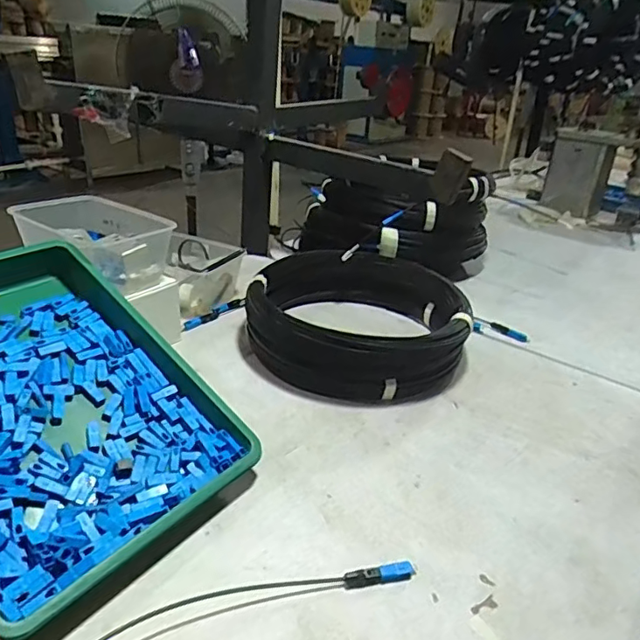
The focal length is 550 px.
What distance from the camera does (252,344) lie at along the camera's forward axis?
0.698 m

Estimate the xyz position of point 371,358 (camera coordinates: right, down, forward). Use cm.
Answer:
(5.5, 4.1, 59.4)

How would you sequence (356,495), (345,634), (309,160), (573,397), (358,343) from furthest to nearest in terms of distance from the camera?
(309,160), (573,397), (358,343), (356,495), (345,634)

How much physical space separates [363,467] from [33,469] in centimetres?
28.2

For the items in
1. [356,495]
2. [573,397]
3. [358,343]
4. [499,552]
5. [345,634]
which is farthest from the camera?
[573,397]

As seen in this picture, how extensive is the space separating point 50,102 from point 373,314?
520 millimetres

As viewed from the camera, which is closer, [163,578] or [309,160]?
[163,578]

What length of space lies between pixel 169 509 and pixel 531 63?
204.9 cm

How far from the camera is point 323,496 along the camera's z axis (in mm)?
491

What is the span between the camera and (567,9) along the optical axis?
1.796 metres

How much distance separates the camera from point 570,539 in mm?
461

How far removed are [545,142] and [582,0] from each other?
2.017ft

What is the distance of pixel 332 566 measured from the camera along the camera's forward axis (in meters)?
0.423

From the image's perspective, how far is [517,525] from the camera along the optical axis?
469 mm

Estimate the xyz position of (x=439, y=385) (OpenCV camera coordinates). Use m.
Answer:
(0.142, 0.077, 0.655)

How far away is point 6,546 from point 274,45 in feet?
2.563

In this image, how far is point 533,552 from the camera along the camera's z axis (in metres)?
0.446

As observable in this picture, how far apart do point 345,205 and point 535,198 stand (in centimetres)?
85.0

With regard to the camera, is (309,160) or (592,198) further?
(592,198)

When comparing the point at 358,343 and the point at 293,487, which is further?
the point at 358,343

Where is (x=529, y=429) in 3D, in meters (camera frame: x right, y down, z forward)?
(0.223, 0.117, 0.588)

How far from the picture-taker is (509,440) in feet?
1.872

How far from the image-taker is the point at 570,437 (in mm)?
590
